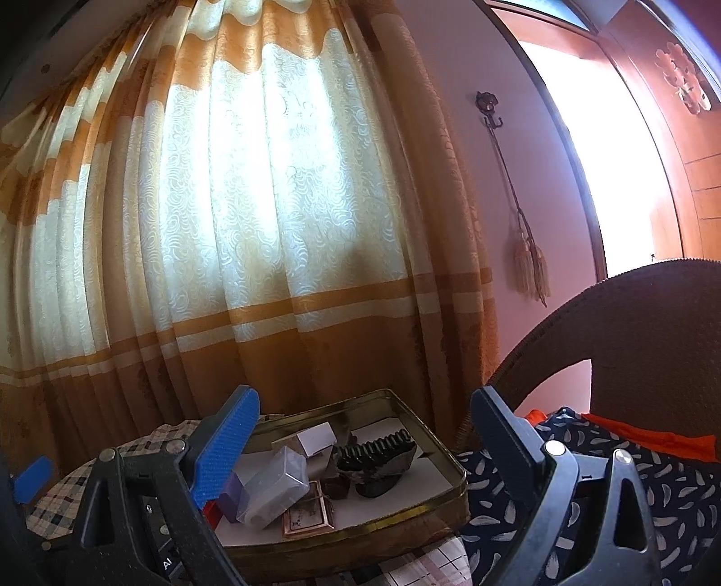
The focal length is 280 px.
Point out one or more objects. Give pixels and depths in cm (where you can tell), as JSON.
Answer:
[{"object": "tin tray", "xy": [444, 455], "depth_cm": 20.4}, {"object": "clear plastic case", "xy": [275, 491]}]

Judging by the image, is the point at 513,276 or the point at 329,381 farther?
the point at 513,276

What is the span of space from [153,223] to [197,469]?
68.6cm

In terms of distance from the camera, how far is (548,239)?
588 mm

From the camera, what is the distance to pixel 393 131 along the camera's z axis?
0.425 metres

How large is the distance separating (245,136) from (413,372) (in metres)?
0.618

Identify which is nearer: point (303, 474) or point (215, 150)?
point (303, 474)

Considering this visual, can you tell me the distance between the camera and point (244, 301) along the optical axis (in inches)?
19.63

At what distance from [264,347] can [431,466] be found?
1.312 feet

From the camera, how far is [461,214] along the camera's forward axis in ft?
1.372

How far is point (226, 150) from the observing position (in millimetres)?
483

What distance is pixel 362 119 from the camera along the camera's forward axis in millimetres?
448

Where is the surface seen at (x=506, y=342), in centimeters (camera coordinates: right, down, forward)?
(34.9, 7.7, 61.4)

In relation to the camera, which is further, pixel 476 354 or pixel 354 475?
pixel 476 354

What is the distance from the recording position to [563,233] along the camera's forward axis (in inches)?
23.05

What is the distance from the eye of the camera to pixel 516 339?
61.2cm

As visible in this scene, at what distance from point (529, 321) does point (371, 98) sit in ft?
2.040

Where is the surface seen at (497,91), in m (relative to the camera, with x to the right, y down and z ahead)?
(0.391, -0.645, 0.548)
